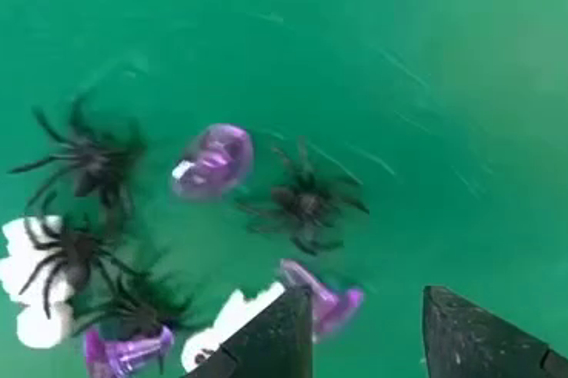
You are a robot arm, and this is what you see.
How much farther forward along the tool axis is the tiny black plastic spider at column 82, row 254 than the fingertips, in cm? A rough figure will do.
~2 cm
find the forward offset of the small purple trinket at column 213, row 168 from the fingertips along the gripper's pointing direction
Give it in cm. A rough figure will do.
~3 cm
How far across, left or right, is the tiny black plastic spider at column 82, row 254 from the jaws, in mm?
Left: 74 mm
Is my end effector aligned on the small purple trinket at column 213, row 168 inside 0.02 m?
Nope
